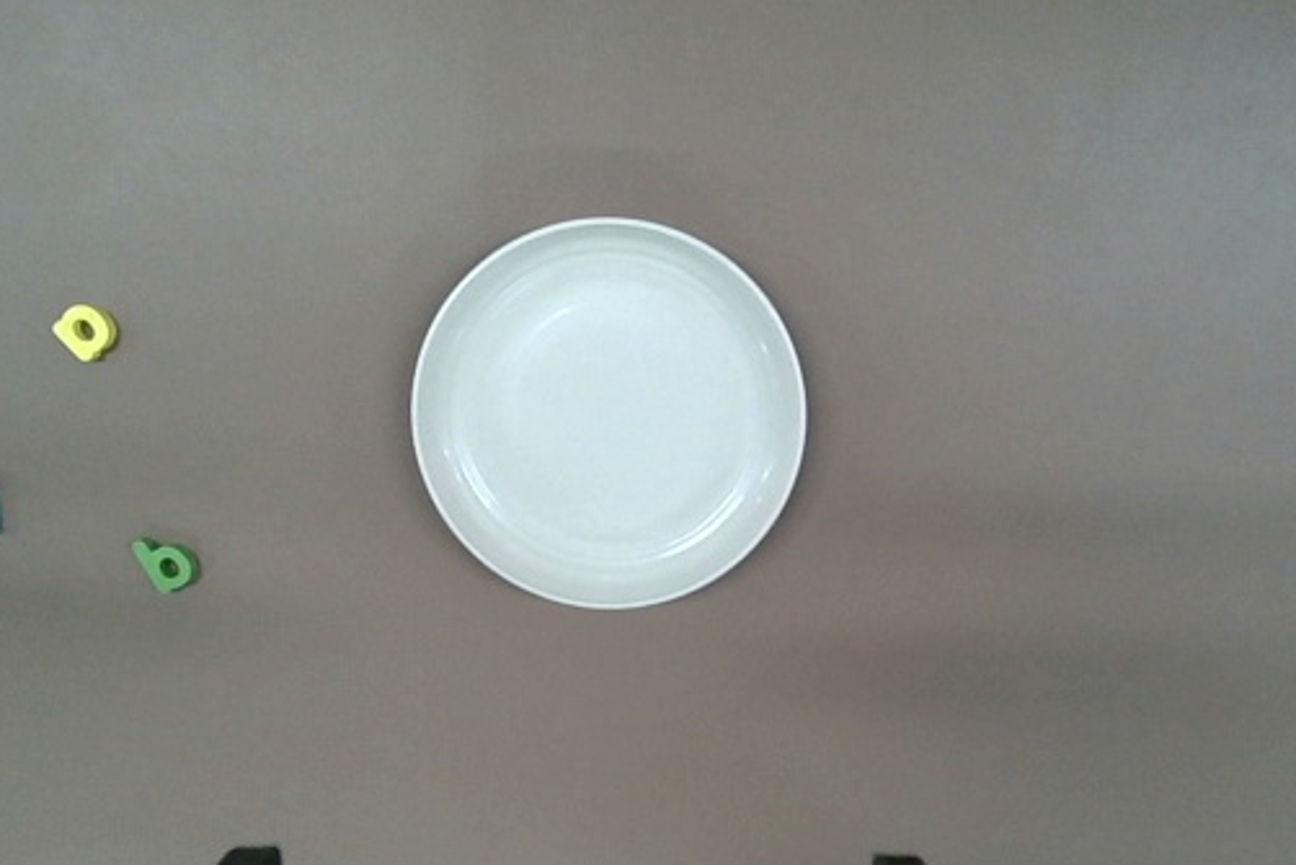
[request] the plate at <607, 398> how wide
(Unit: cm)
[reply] 19.8 cm.
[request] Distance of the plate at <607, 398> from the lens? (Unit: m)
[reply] 0.522 m.
